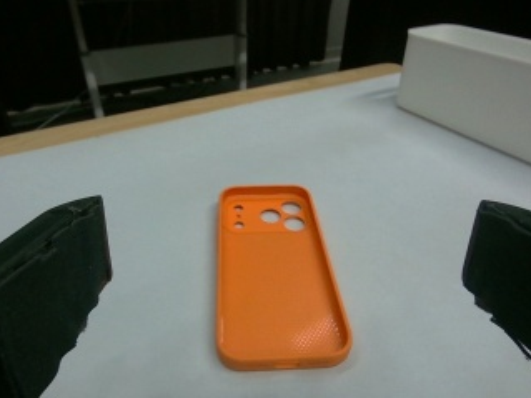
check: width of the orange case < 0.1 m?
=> Yes
